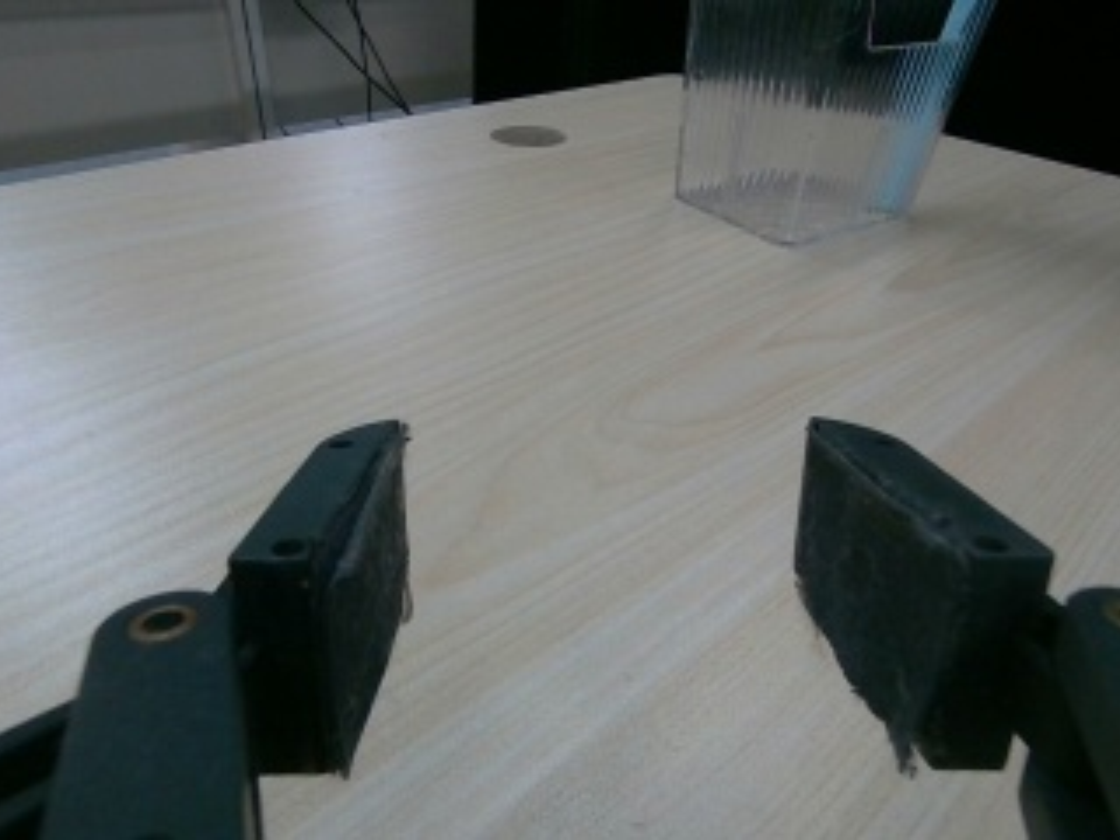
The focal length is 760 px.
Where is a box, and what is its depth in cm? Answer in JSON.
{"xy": [820, 106], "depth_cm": 30.7}
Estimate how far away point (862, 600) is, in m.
0.085
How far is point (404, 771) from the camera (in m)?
0.136
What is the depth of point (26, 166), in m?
1.323
